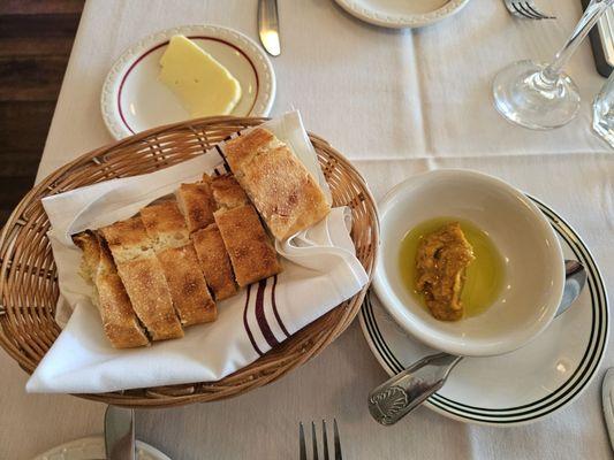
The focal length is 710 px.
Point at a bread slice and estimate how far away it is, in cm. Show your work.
Pixel: (143, 277)
Edge pixels: (119, 222), (168, 337)
Size in the image = sqrt((168 - 119)**2 + (337 - 222)**2) = 125 px
Real size ~ 7.8 cm
Depth = focal length * real size / size in the image = 710 * 7.8 / 125 = 44.3 cm
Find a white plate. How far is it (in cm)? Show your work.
Pixel: (517, 369)
Edge pixels: (391, 374), (607, 330)
Size in the image = sqrt((607 - 391)**2 + (374 - 330)**2) = 220 px
Real size ~ 14.3 cm
Depth = focal length * real size / size in the image = 710 * 14.3 / 220 = 46.1 cm
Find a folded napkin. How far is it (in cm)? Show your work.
Pixel: (239, 314)
Edge pixels: (27, 383), (351, 243)
Size in the image = sqrt((351 - 27)**2 + (383 - 243)**2) = 353 px
Real size ~ 21.7 cm
Depth = focal length * real size / size in the image = 710 * 21.7 / 353 = 43.6 cm
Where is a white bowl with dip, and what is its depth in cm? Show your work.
Pixel: (505, 234)
Edge pixels: (401, 183), (539, 332)
Size in the image = sqrt((539 - 401)**2 + (332 - 183)**2) = 203 px
Real size ~ 14.1 cm
Depth = focal length * real size / size in the image = 710 * 14.1 / 203 = 49.3 cm
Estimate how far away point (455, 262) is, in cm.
49.1
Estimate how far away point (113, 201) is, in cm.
49.4
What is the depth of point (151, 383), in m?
0.408
